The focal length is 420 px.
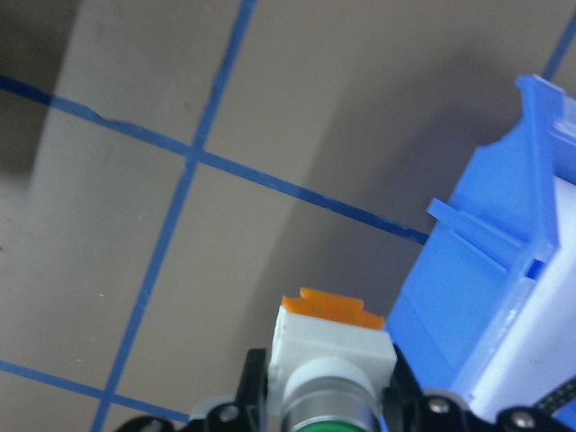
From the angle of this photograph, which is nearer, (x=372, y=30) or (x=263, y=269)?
(x=372, y=30)

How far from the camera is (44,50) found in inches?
11.99

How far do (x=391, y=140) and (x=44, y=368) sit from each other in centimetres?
36.2

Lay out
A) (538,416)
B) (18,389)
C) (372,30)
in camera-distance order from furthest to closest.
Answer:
(18,389)
(372,30)
(538,416)

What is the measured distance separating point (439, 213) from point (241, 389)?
0.838 ft

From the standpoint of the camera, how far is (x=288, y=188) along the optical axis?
34.1cm

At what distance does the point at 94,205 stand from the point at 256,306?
0.158 metres

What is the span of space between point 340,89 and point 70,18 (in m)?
0.204

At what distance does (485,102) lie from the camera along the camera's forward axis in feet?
1.086

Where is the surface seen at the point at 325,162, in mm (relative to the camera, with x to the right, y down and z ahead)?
(27, -43, 337)

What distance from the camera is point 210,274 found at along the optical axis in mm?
356

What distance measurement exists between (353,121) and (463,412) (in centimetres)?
25.4

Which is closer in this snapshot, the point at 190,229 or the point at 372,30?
the point at 372,30

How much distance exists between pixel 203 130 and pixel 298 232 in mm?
112

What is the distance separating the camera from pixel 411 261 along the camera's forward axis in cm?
36.3

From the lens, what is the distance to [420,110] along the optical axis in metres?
0.330

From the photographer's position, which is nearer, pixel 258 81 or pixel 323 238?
pixel 258 81

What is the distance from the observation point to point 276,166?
336mm

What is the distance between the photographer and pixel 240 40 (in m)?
0.310

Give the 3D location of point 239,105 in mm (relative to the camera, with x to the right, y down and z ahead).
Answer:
(-40, -85, 322)

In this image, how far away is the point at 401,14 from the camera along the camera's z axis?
0.311 meters

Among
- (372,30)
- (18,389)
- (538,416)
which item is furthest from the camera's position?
(18,389)

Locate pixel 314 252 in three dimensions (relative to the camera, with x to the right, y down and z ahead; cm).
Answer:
(2.0, 3.2, 35.6)
